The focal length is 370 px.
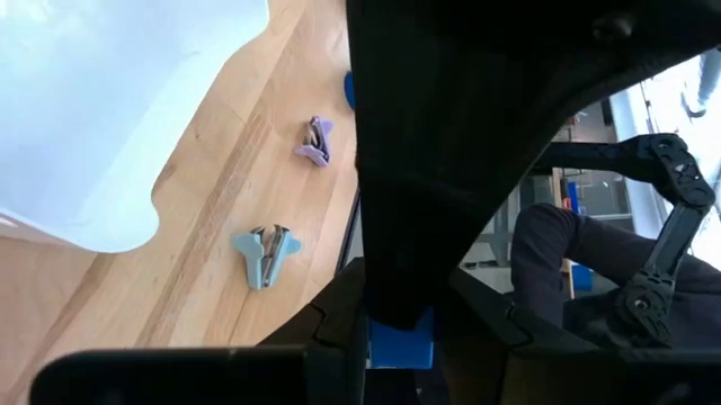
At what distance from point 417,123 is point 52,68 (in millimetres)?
239

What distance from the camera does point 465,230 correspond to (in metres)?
0.069

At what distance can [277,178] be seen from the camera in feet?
1.168

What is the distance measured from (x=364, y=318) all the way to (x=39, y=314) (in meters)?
0.204

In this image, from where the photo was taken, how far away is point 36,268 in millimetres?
189

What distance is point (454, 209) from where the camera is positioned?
0.067m

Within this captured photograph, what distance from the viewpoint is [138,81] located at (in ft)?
0.796

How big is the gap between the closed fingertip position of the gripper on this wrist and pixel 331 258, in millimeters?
319

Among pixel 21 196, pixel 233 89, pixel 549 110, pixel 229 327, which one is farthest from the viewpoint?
pixel 233 89

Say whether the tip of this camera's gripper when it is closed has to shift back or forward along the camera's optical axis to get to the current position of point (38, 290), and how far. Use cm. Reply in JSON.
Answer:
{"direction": "forward", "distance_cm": 8.0}

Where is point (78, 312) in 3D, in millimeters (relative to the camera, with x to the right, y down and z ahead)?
(-161, 60, 203)

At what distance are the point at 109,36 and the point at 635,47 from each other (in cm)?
28.2

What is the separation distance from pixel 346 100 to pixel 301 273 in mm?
241

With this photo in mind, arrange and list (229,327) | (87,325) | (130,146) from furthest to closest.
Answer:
(229,327), (130,146), (87,325)

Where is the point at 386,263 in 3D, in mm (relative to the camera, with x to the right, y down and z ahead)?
(5, 12, 79)

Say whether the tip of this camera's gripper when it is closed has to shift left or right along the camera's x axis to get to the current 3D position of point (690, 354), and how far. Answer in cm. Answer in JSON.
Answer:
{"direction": "right", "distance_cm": 2.2}

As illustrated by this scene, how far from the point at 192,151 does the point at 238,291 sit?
0.391 feet

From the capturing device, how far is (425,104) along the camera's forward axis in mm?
59

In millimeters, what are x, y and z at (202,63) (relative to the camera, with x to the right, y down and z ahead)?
(-108, -96, 243)

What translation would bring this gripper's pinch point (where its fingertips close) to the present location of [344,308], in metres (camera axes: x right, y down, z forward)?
(-0.014, 0.002, -0.036)

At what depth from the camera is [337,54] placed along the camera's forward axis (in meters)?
0.474

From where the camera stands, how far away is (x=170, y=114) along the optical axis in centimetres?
22.1

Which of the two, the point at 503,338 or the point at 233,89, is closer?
the point at 503,338

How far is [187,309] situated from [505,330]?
25.4 centimetres

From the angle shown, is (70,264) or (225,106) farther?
(225,106)

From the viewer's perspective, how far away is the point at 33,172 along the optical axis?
0.625 ft

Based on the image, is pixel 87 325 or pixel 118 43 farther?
pixel 118 43
